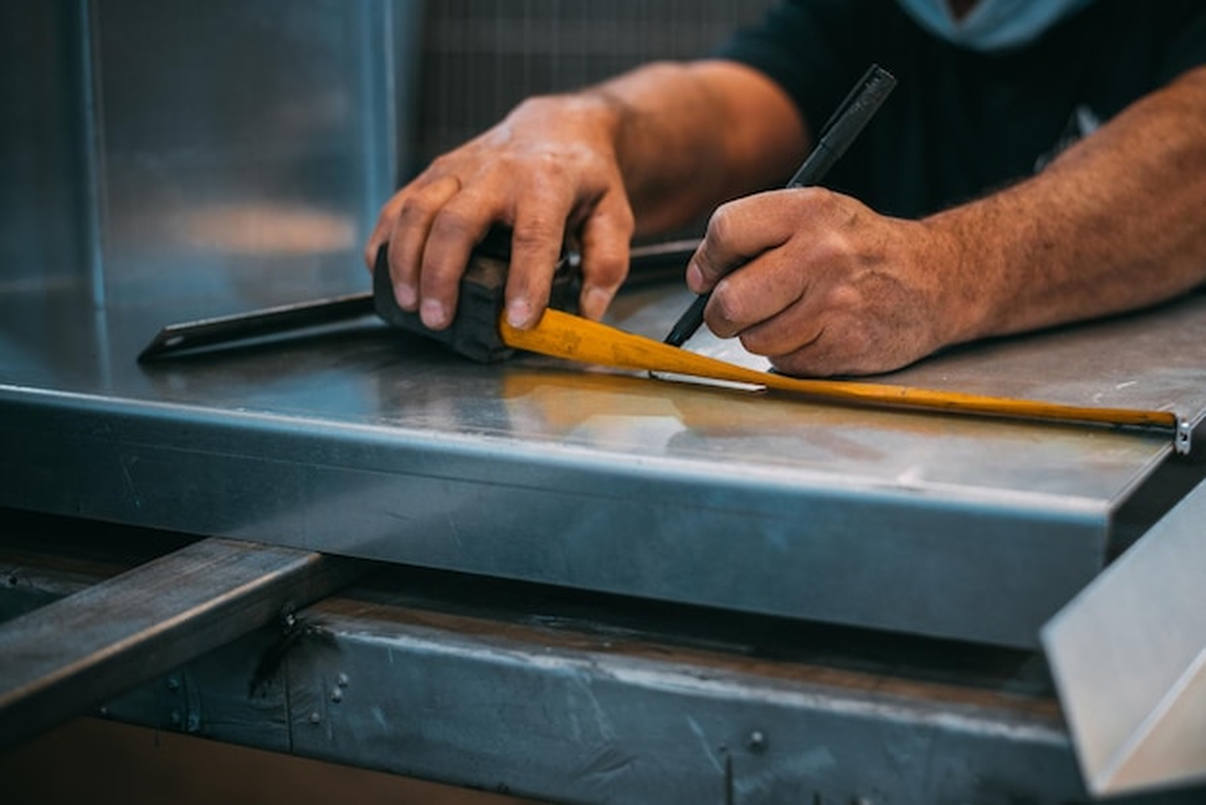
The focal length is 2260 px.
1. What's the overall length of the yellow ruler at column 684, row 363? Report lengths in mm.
268 mm
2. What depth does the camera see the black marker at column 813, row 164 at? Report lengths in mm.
891 mm
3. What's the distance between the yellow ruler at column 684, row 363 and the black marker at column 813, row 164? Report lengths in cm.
9.7 cm
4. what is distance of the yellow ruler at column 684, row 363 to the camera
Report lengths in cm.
86.9 cm
